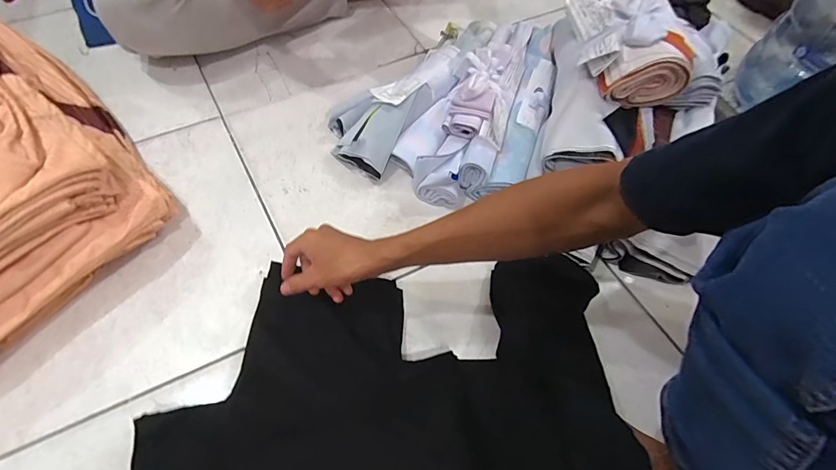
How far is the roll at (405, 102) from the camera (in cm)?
69.3
